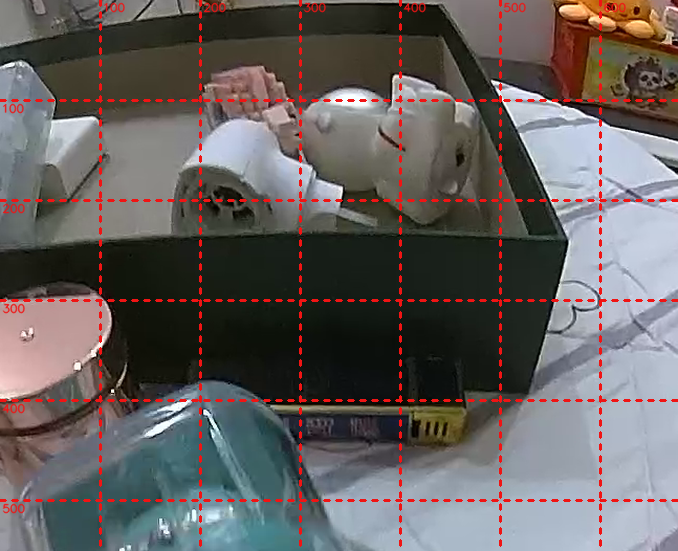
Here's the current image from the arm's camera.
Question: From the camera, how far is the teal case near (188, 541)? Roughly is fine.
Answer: 4 inches.

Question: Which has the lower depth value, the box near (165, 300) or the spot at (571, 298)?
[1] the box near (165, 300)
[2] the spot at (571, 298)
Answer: [1] the box near (165, 300)

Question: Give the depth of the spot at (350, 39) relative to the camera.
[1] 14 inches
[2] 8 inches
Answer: [1] 14 inches

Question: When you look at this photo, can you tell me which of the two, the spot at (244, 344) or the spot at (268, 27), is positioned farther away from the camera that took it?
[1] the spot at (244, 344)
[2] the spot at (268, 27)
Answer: [2] the spot at (268, 27)

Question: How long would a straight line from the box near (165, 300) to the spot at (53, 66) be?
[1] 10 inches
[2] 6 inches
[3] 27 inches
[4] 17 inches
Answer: [1] 10 inches

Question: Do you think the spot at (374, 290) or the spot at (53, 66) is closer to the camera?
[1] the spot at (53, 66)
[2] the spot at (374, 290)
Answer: [2] the spot at (374, 290)

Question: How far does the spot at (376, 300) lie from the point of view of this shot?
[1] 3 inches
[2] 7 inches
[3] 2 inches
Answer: [2] 7 inches

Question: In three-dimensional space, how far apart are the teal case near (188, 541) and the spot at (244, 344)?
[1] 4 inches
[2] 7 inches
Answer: [1] 4 inches

